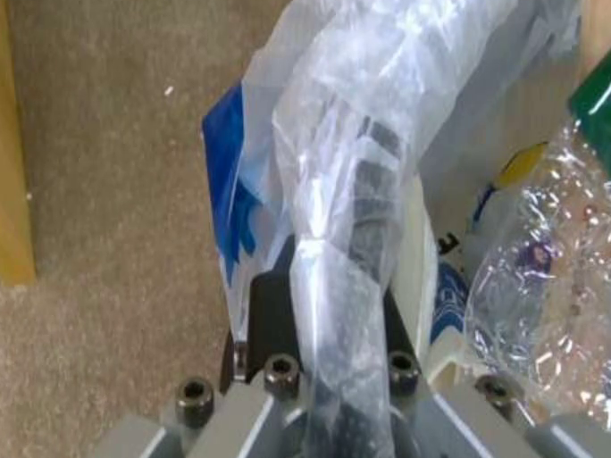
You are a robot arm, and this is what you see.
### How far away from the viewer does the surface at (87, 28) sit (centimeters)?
~48.7 centimeters

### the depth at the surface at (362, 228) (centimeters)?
~11.4 centimeters

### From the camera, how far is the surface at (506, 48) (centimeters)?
~16.1 centimeters

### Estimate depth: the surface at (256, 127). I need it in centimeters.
~15.2 centimeters

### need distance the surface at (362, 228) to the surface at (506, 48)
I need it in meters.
~0.087 meters

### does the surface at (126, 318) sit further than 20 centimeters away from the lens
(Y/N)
Y

